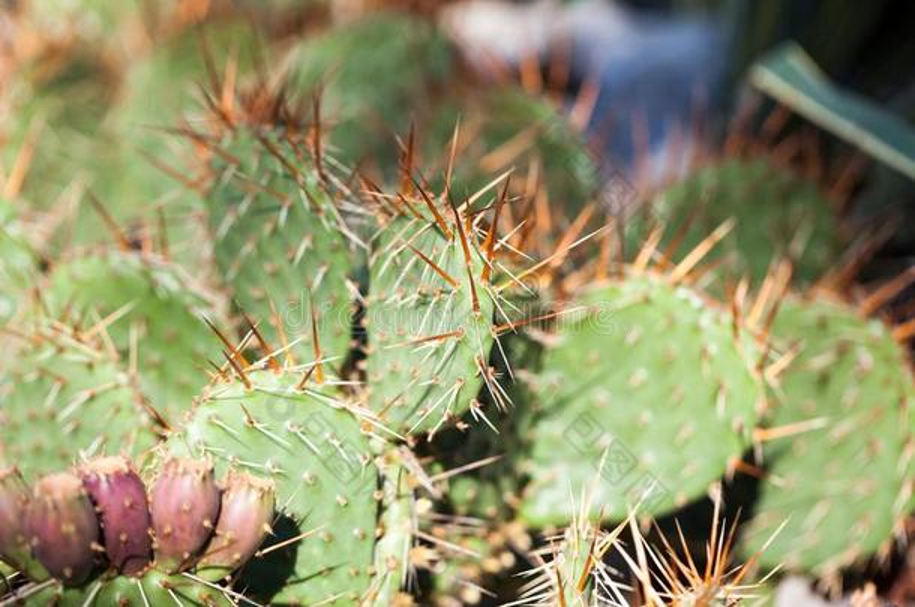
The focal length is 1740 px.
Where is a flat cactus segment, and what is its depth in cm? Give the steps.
Location: (638, 403)
Endpoints: (536, 523), (716, 307)
Apparent size = √((716 − 536)² + (523 − 307)²) = 281 px
True size ≈ 11.4 cm
Distance from the camera = focal length × true size / apparent size = 1740 × 11.4 / 281 = 70.6 cm
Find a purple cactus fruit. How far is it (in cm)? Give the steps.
Location: (120, 511)
Endpoints: (104, 457), (138, 573)
Apparent size = √((138 − 104)² + (573 − 457)²) = 121 px
True size ≈ 3.9 cm
Distance from the camera = focal length × true size / apparent size = 1740 × 3.9 / 121 = 56.1 cm
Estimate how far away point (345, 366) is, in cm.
66.0
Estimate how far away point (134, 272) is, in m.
0.745
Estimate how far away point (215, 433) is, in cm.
59.1
